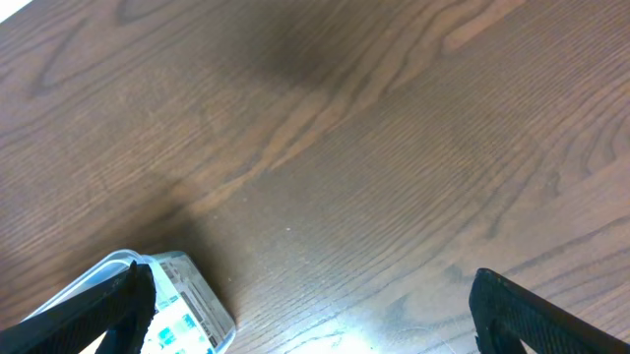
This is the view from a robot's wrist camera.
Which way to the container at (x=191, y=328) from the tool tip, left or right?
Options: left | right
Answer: left
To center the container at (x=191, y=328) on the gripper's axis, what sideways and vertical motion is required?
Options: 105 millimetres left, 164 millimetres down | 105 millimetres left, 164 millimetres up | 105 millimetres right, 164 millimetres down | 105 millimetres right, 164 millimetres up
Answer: 105 millimetres left, 164 millimetres down
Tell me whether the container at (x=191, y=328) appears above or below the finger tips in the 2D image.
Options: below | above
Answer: below
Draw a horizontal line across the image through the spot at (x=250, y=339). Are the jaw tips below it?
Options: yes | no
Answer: no
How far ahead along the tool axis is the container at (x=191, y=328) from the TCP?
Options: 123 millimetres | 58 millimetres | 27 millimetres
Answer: 123 millimetres
